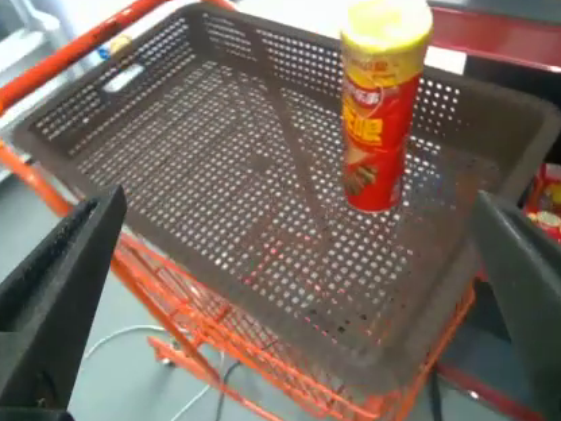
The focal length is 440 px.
The can seen at (382, 101) has a depth from the camera of 354mm.
The basket seen at (194, 155) has a depth from the camera of 564mm.
The spot at (173, 22) has a depth from the camera of 625mm.
The spot at (492, 242) has a depth from the camera of 114mm.
The spot at (58, 308) has a depth from the camera of 84mm.
The spot at (403, 73) has a depth from the camera of 335mm.
Seen from the camera, the spot at (244, 405) lies at a depth of 952mm.
The distance of the can seen at (382, 101) from the basket seen at (194, 155) is about 284mm.
